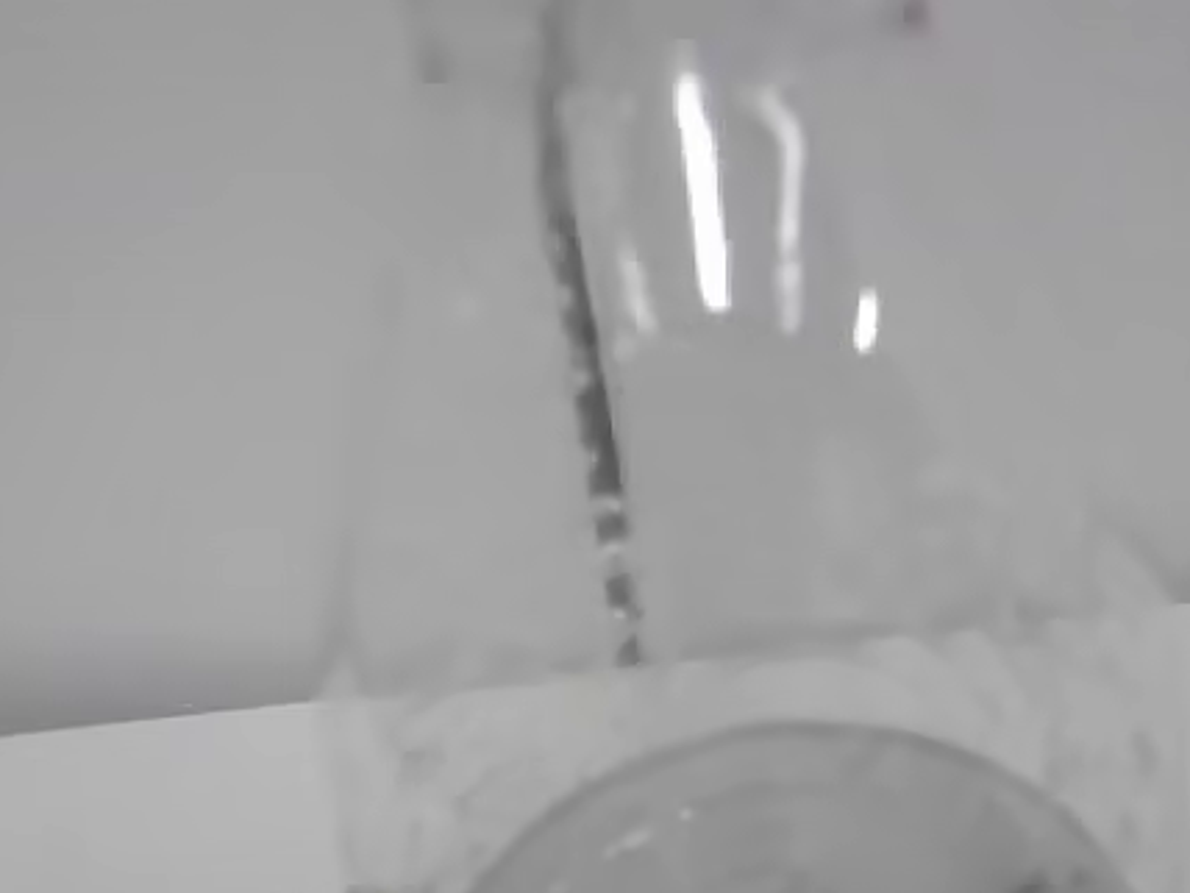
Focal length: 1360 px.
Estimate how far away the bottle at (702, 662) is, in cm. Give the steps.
True size: about 23.5 cm
Opposite edges: (337, 662), (1171, 662)
Apparent size = 1171 - 337 = 834 px
Distance = focal length * true size / apparent size = 1360 * 23.5 / 834 = 38.3 cm
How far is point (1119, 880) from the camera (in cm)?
30.4
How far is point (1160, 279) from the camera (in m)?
0.35
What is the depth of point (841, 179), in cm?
33.5
